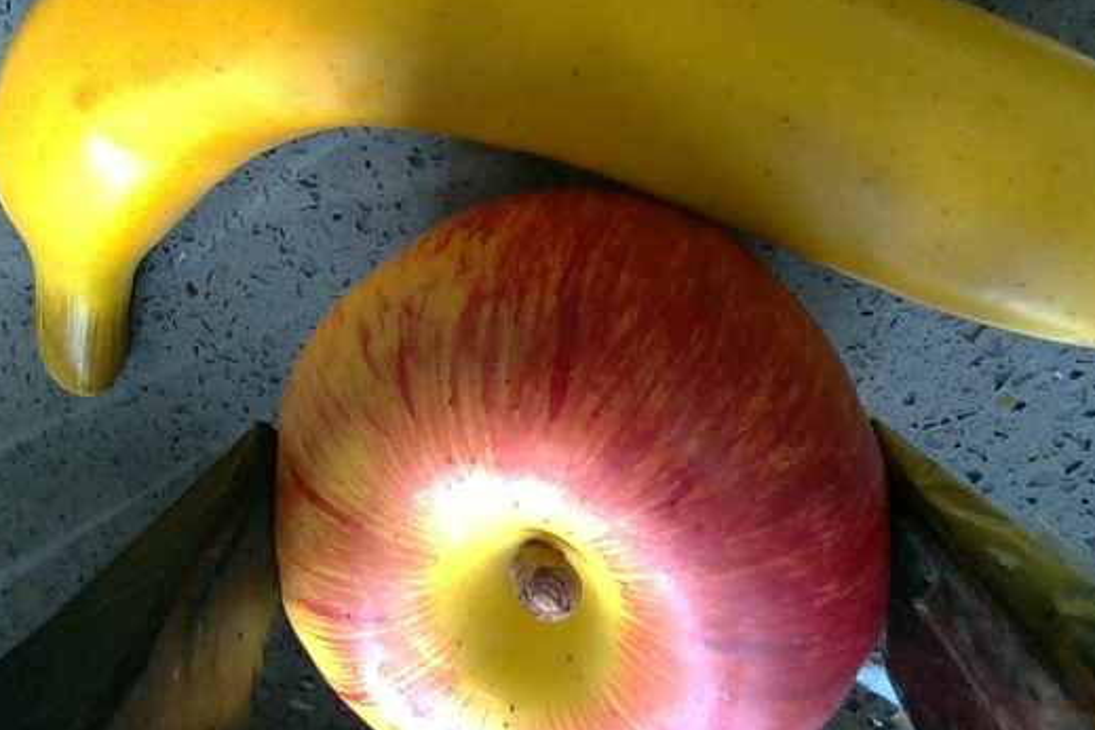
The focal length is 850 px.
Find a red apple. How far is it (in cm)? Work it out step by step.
Position in the image: (581, 503)
Opposite edges: (279, 478), (882, 478)
Apparent size = 882 − 279 = 603 px
True size ≈ 6.0 cm
Depth = focal length × true size / apparent size = 850 × 6.0 / 603 = 8.5 cm
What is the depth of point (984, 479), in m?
0.134
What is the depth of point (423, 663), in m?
0.088
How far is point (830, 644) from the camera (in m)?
0.080
